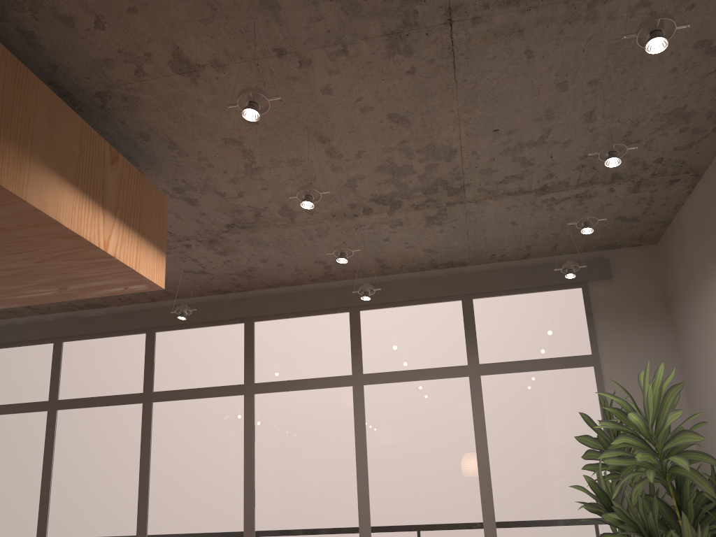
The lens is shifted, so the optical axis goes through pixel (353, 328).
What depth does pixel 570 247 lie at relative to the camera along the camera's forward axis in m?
5.23

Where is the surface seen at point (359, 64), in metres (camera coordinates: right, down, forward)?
(0.03, -1.25, 2.93)

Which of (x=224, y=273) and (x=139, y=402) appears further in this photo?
(x=139, y=402)

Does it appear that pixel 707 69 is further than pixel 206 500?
No

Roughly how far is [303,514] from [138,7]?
4.03 m

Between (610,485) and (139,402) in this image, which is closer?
(610,485)

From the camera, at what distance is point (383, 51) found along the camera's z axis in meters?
2.84

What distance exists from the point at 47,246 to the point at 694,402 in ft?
14.9

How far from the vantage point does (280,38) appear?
2.74m

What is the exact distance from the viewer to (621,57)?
9.71ft

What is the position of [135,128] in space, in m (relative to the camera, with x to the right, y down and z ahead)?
(-1.17, -1.08, 3.33)

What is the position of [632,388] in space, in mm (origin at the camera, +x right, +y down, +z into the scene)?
(2259, 486, 5000)

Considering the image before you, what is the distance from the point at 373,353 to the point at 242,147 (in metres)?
2.47

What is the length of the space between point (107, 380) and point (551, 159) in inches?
177

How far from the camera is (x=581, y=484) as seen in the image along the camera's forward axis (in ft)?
16.0

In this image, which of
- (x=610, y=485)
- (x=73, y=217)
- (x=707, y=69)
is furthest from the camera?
(x=610, y=485)

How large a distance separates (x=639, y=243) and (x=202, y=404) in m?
4.11

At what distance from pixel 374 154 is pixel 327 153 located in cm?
28

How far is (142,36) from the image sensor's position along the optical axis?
2691 mm

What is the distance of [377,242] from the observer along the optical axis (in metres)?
4.96

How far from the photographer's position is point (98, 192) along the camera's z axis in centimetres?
297

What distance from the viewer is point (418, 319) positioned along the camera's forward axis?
5516 mm

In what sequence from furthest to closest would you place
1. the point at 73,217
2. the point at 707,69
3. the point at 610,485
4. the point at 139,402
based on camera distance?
the point at 139,402 → the point at 610,485 → the point at 707,69 → the point at 73,217
